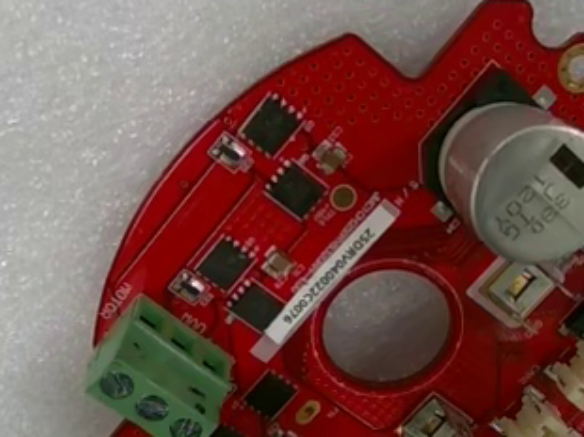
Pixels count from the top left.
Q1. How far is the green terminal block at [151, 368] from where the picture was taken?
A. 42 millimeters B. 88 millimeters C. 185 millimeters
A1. B. 88 millimeters

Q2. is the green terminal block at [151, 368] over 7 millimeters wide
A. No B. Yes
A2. B. Yes

